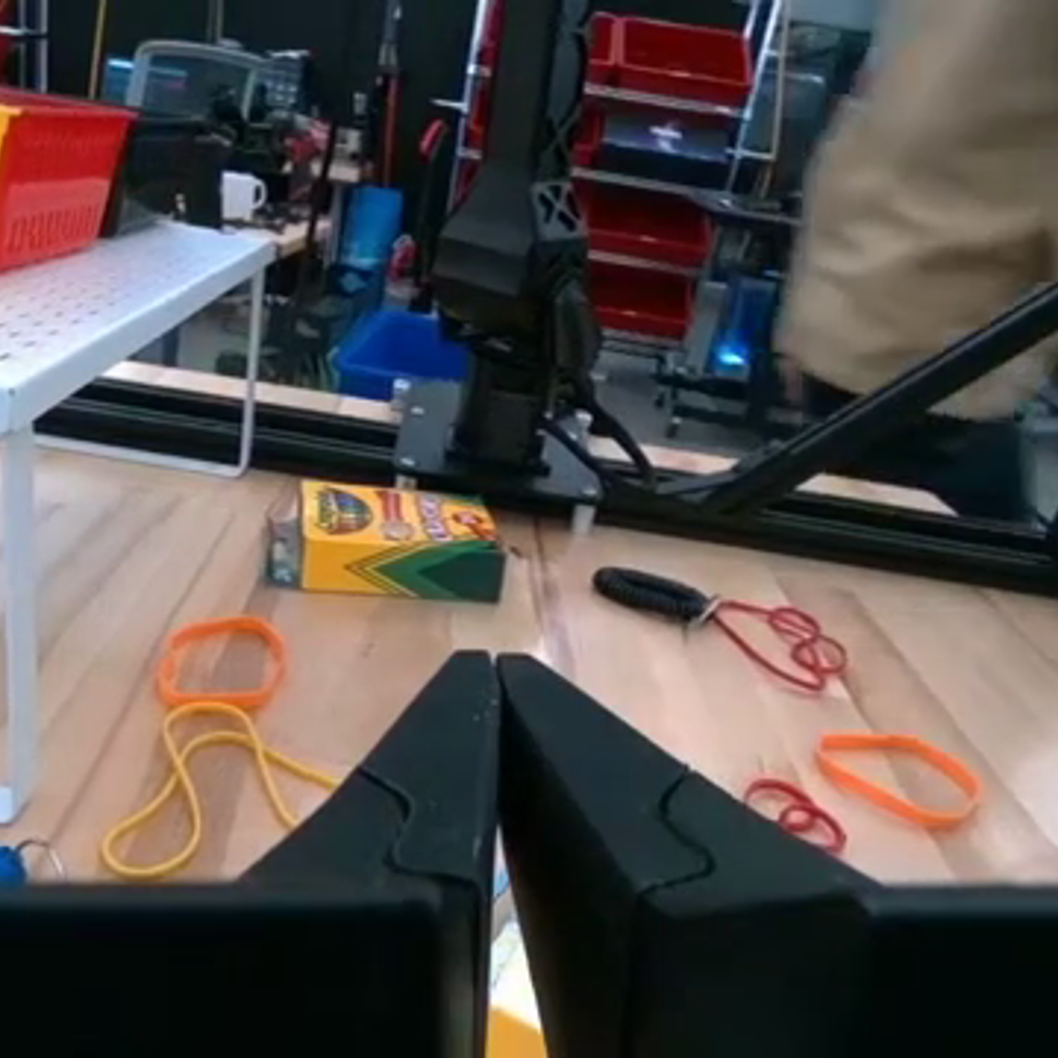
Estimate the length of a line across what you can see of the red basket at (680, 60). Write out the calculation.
True size ≈ 50.5 cm
Opposite edges: (619, 52), (750, 71)
Apparent size = √((750 − 619)² + (71 − 52)²) = 132 px
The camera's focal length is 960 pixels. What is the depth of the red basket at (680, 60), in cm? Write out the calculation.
Distance = focal length × true size / apparent size = 960 × 50.5 / 132 = 367.3 cm
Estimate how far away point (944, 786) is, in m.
0.375
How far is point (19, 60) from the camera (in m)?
3.516
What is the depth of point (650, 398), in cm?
359.3
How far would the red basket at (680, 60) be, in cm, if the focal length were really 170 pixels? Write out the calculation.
Distance = focal length × true size / apparent size = 170 × 50.5 / 132 = 65.0 cm
